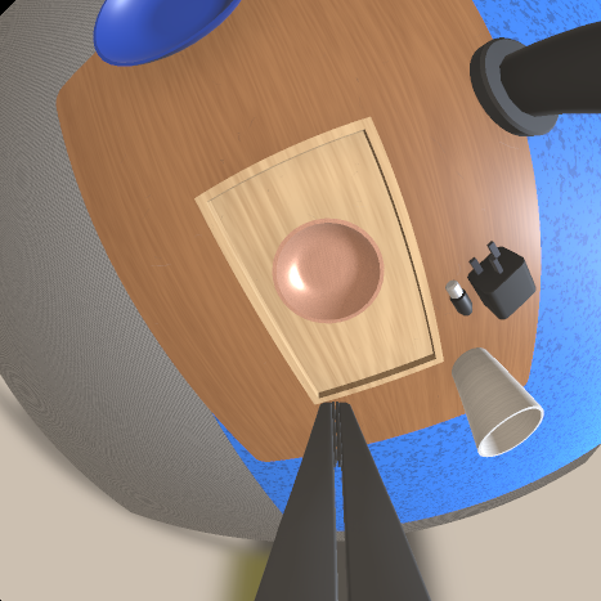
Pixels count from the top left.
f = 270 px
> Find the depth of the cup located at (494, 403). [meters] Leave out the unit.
0.167
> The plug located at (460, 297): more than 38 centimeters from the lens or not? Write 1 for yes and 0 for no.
0
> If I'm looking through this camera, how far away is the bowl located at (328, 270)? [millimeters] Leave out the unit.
205
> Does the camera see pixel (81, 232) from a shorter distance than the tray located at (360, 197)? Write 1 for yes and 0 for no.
0
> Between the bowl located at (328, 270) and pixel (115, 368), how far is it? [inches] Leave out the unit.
72.4
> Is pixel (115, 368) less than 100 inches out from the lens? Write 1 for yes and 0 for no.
1
